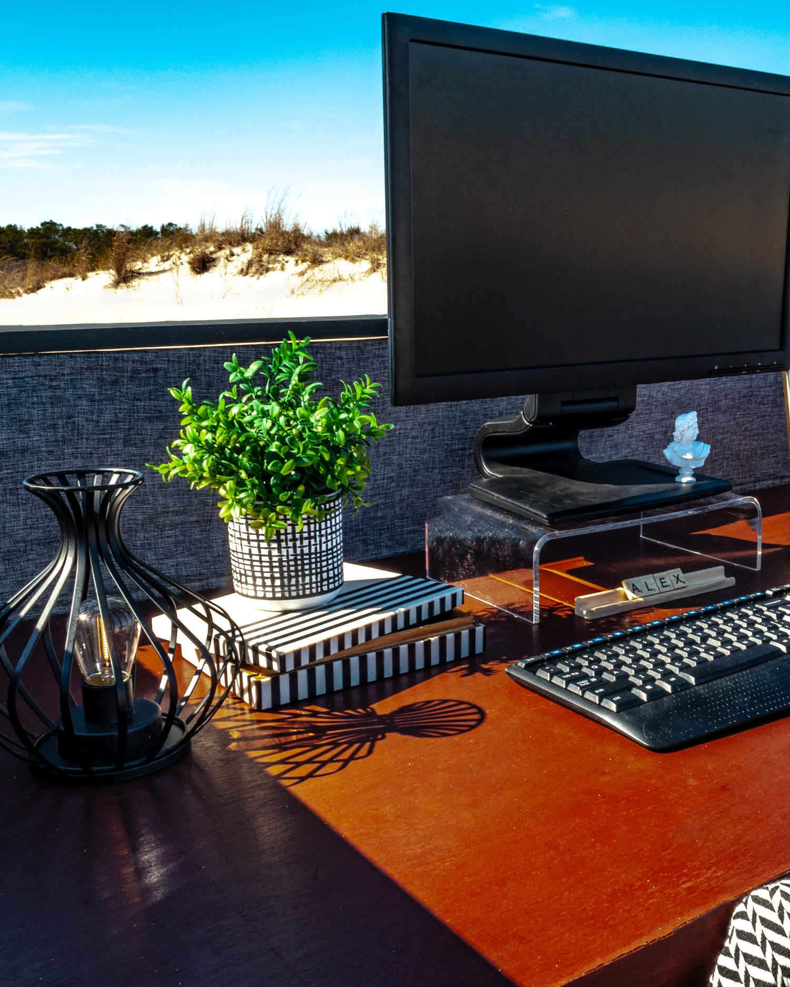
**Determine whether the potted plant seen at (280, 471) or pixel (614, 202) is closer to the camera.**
potted plant seen at (280, 471)

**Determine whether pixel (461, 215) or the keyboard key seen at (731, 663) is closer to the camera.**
keyboard key seen at (731, 663)

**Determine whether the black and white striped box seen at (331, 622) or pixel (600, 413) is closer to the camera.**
black and white striped box seen at (331, 622)

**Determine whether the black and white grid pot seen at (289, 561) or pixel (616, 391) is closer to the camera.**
black and white grid pot seen at (289, 561)

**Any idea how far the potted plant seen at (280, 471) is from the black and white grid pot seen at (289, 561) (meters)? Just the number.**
0.086

